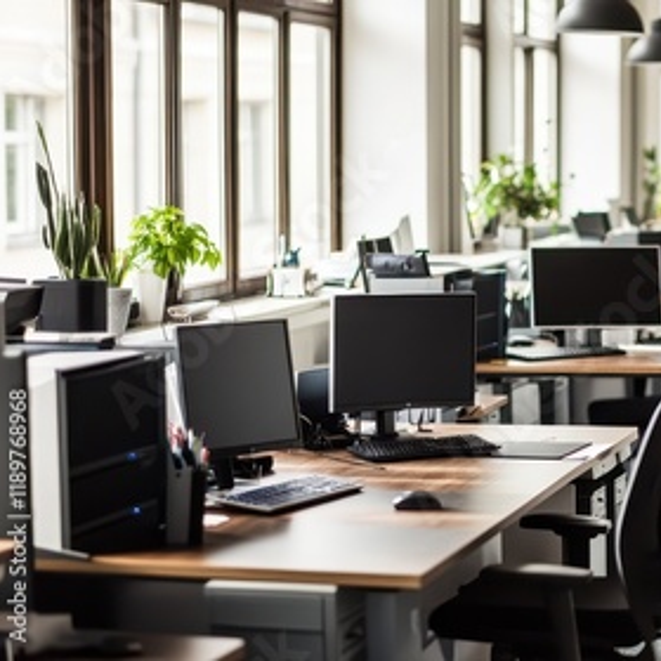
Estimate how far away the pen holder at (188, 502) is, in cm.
411.7
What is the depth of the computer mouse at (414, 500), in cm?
451.2
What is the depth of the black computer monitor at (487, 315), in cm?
750.4
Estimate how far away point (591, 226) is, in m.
10.820
